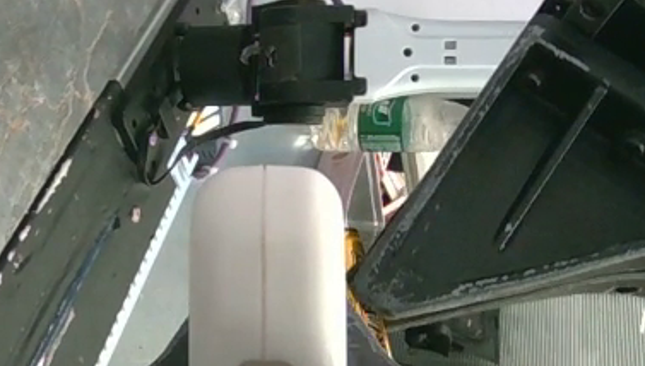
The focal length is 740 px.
Operator: Need depth of the spot at <33, 177> from the camera. Report lengths in cm. Roughly is fine.
Robot: 42 centimeters
Operator: dist the spot at <218, 274> to the spot at <33, 177>? Report lengths in cm. Roughly is fine.
Robot: 38 centimeters
Operator: How far away does the spot at <312, 271> sit from the point where this was shot? Report lengths in cm. Roughly is fine.
Robot: 7 centimeters
Operator: Which of the spot at <101, 5> and the spot at <553, 257> is at the greater distance from the camera?
Robot: The spot at <101, 5>
Operator: Which of these is closer to the viewer: the spot at <194, 72> or the spot at <218, 274>?
Robot: The spot at <218, 274>
Operator: Let me know the depth of the spot at <534, 94>. Report lengths in cm. Roughly is fine.
Robot: 19 centimeters
Operator: Find the distance between the spot at <534, 94> and the spot at <553, 257>. Report lengths in cm. Roughly is fine.
Robot: 4 centimeters
